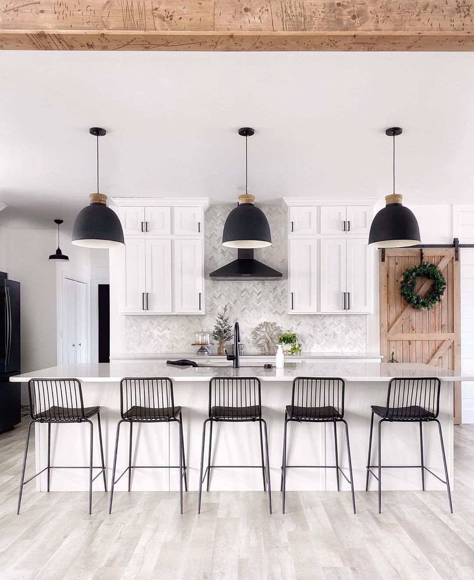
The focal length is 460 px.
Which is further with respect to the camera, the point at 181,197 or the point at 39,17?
the point at 181,197

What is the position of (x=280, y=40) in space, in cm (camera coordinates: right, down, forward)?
(19, -109, 201)

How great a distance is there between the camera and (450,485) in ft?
12.0

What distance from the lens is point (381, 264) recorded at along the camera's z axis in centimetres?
613

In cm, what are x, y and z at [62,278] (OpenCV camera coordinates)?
(-282, -19, 750)

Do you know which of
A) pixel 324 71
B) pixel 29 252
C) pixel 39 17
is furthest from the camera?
pixel 29 252

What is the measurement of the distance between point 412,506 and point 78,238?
10.3 feet

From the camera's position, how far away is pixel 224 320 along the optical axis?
606 cm

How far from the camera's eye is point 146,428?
12.2 ft

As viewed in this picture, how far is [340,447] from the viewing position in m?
3.72

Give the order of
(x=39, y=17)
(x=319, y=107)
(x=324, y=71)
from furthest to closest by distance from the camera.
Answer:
(x=319, y=107) > (x=324, y=71) > (x=39, y=17)

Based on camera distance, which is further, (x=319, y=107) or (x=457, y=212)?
(x=457, y=212)

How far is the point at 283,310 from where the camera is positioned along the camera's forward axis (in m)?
6.14

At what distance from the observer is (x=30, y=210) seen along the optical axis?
6.16m

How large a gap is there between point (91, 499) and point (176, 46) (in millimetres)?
3118

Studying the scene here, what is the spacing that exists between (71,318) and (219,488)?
5158mm

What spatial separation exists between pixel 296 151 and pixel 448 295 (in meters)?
3.33

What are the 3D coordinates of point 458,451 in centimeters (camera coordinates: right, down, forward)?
(227, 166, 475)

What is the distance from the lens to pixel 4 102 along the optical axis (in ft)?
10.3

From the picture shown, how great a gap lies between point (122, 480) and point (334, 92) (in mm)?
3288

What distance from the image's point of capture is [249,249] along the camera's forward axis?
19.4ft

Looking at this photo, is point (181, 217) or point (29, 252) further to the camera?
point (29, 252)

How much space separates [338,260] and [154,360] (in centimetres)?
258
